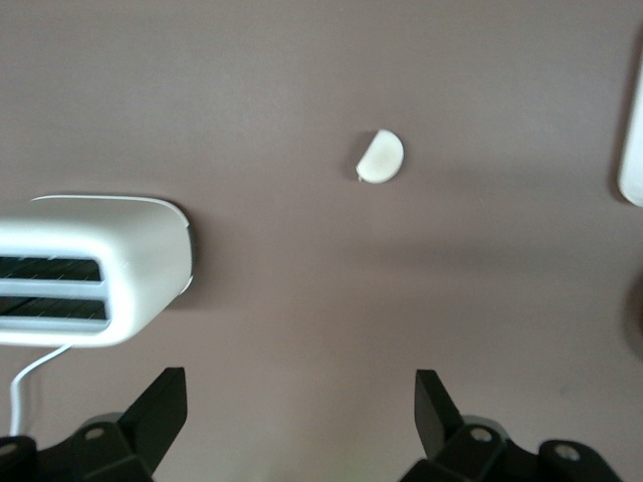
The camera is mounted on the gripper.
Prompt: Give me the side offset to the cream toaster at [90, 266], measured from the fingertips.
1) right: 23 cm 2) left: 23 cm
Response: 2

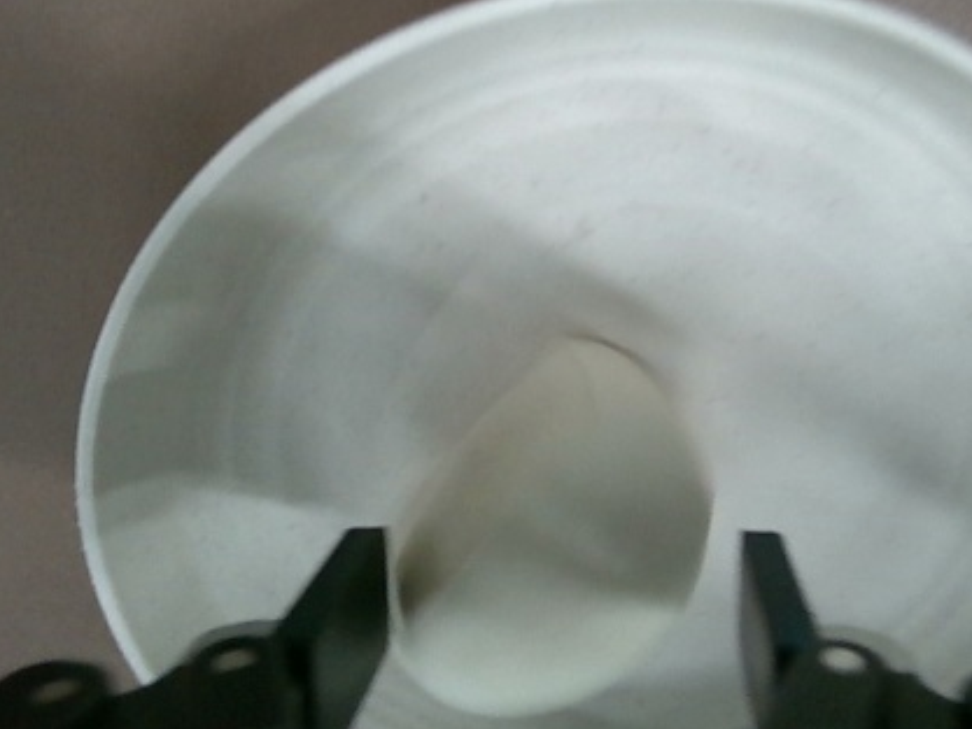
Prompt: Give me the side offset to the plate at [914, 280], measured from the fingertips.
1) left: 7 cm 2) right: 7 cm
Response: 2

